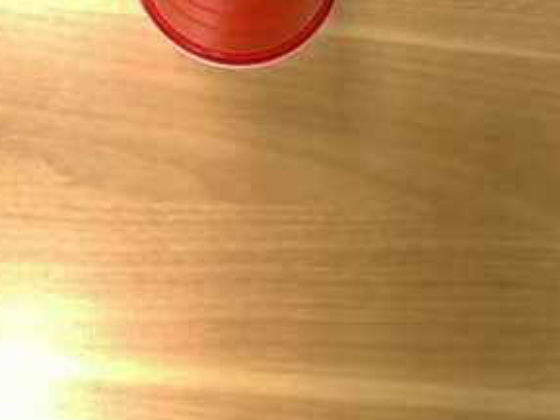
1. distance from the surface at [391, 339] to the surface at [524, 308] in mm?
roughly 65 millimetres
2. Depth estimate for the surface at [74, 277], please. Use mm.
roughly 335 millimetres
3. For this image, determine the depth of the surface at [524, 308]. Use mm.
roughly 361 millimetres
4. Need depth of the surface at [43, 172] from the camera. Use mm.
roughly 336 millimetres
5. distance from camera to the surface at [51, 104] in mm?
roughly 338 millimetres
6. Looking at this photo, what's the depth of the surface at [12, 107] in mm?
roughly 336 millimetres
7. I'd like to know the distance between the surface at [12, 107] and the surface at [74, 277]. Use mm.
roughly 79 millimetres
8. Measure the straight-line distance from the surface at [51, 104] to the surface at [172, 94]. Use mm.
roughly 53 millimetres
